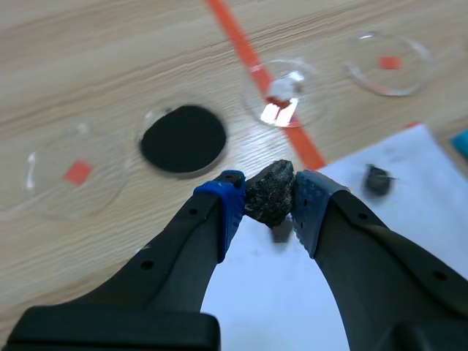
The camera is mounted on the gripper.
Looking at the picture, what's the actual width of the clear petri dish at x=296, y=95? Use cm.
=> 9.2
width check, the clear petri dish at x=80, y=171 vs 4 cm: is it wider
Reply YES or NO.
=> YES
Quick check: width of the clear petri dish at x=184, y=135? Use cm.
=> 8.6
